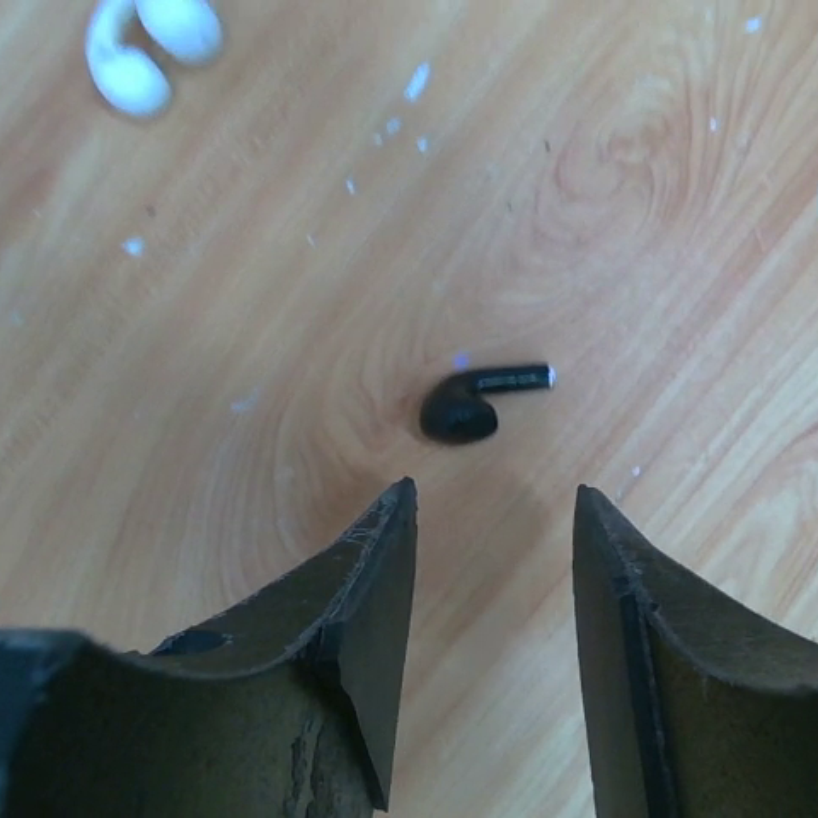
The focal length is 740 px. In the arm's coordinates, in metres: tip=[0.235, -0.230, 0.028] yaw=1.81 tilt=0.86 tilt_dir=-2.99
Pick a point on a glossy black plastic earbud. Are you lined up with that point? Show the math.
Glossy black plastic earbud: pixel (455, 416)
Where the gripper would land, going straight down: (487, 489)
Offset right in the image: about -0.008 m
Offset up in the image: about 0.017 m
Image right, in the arm's axes = (cos(yaw), sin(yaw)) = (cos(1.81), sin(1.81)) = (-0.237, 0.972)
Image up, in the arm's axes = (-sin(yaw), cos(yaw)) = (-0.972, -0.237)
Move = offset right * image right + offset up * image up = -0.008 * (-0.237, 0.972) + 0.017 * (-0.972, -0.237) = (-0.015, -0.012) m
New position = tip + move = (0.235, -0.230) + (-0.015, -0.012) = (0.220, -0.242) m
Distance to move = sqrt((-0.015)^2 + (-0.012)^2) = 0.019 m
Lined up (within 0.02 m)? 0.019 < 0.02, so yes
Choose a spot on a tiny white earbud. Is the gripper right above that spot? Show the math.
Tiny white earbud: pixel (130, 80)
Where the gripper would land, going straight down: (487, 489)
Offset right in the image: about -0.073 m
Offset up in the image: about 0.084 m
Image right, in the arm's axes = (cos(yaw), sin(yaw)) = (cos(1.81), sin(1.81)) = (-0.237, 0.972)
Image up, in the arm's axes = (-sin(yaw), cos(yaw)) = (-0.972, -0.237)
Move = offset right * image right + offset up * image up = -0.073 * (-0.237, 0.972) + 0.084 * (-0.972, -0.237) = (-0.064, -0.091) m
New position = tip + move = (0.235, -0.230) + (-0.064, -0.091) = (0.171, -0.321) m
Distance to move = sqrt((-0.064)^2 + (-0.091)^2) = 0.111 m
Lined up (within 0.02 m)? 0.111 >= 0.02, so no
